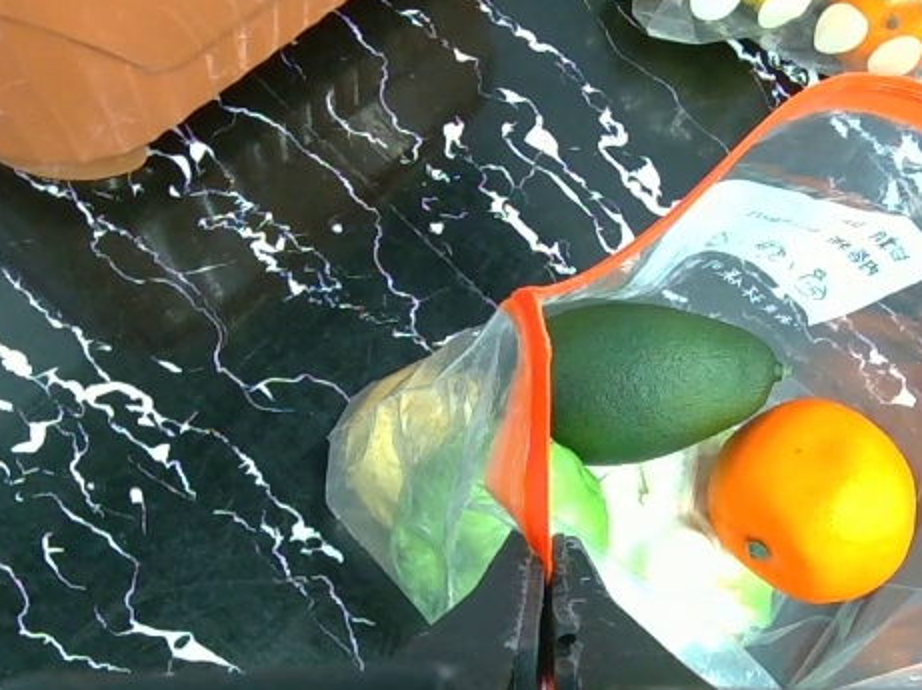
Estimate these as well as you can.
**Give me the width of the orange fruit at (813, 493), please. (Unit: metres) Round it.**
About 0.07 metres across.

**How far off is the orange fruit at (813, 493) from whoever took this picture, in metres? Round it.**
Its depth is about 0.26 metres.

